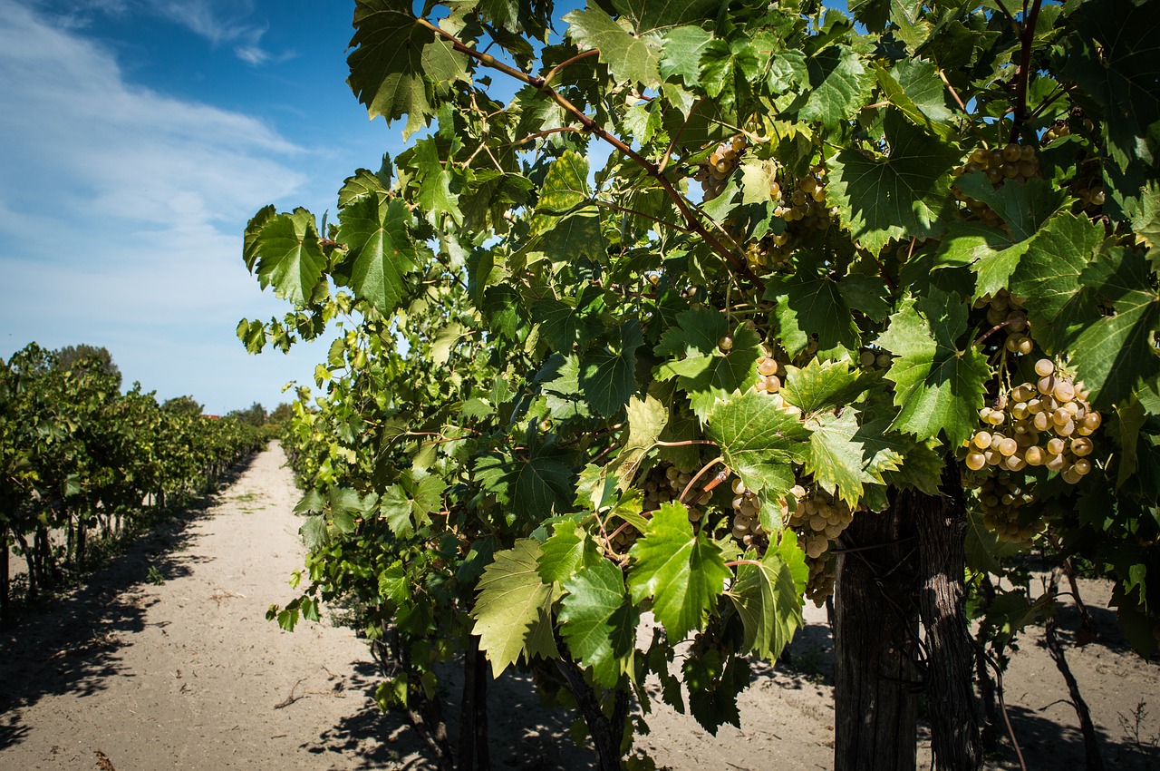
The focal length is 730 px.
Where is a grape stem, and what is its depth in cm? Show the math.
Position in the image: (610, 141)
Endpoints: (419, 19), (763, 283)
Apparent size = √((763 - 419)² + (283 - 19)²) = 434 px
Actual size ≈ 37.3 cm
Distance = focal length × actual size / apparent size = 730 × 37.3 / 434 = 62.7 cm
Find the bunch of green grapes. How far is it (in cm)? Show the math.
Position in the image: (1039, 427)
Endpoints: (966, 453), (1095, 410)
Apparent size = √((1095 - 966)² + (453 - 410)²) = 136 px
Actual size ≈ 11.1 cm
Distance = focal length × actual size / apparent size = 730 × 11.1 / 136 = 59.6 cm
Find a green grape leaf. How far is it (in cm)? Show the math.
Position in the image: (934, 368)
Endpoints: (923, 297), (952, 444)
Apparent size = √((952 - 923)² + (444 - 297)²) = 150 px
Actual size ≈ 12.1 cm
Distance = focal length × actual size / apparent size = 730 × 12.1 / 150 = 58.9 cm
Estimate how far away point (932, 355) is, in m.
0.591
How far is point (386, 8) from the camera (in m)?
0.608
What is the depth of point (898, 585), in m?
0.860
